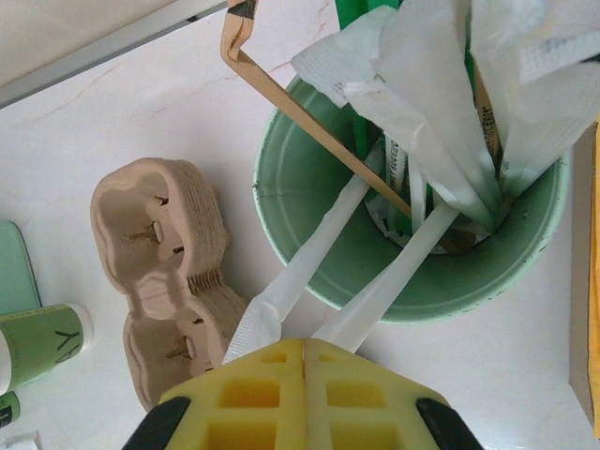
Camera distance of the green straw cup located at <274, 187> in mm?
155
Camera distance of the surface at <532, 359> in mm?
247
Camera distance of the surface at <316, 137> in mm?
138
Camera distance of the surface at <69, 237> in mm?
455
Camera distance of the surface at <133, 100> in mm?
388
